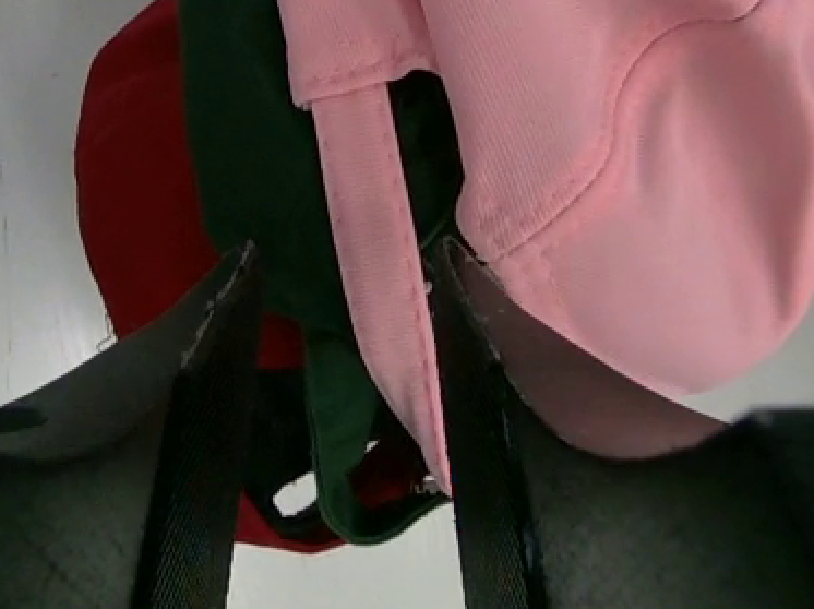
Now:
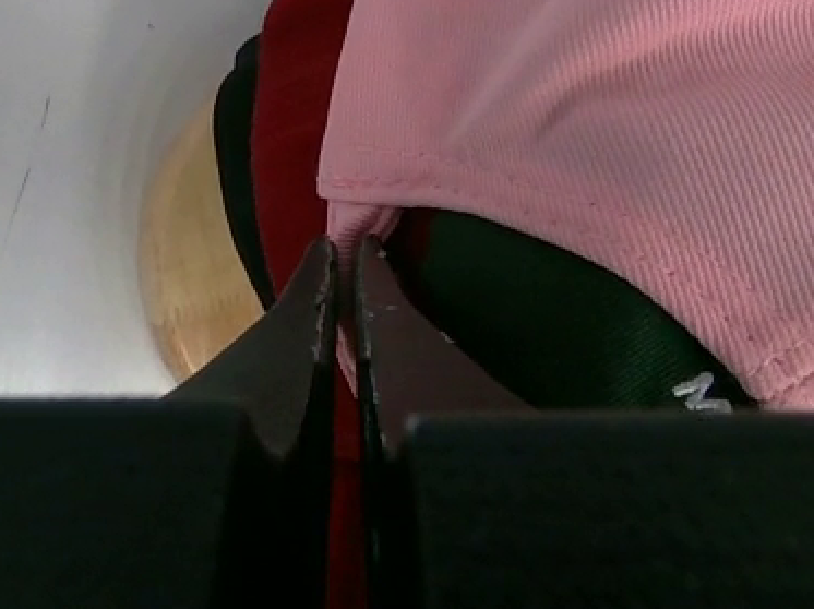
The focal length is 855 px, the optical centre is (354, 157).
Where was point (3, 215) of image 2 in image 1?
out of view
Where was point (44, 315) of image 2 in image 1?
[57, 313]
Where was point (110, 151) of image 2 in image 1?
[59, 179]
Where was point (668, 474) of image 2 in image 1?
on the gripper
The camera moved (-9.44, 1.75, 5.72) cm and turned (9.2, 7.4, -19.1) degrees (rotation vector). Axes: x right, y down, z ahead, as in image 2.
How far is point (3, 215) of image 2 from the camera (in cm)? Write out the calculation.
Match in image 1: out of view, so can't triangulate
Depth by eye ≈ 26.5 cm
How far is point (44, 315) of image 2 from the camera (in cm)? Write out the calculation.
Match in image 1: (57, 313)
Lens distortion: small
With the camera's turn undone = (57, 313) rotated by (-9.2, -7.4, 19.1) degrees = (-148, 334)
Disparity in x = -148 - 44 = -192 px
Pixels from centre = -148 - 354 = -502 px
Depth = (focal length * move right - pixels from centre * move ahead) / disparity = (855 * (-9.44) - (-502) * 5.72) / (-192) = (-8071.2 - (-2871.44)) / (-192) = -5199.76 / (-192) = 27.1 cm
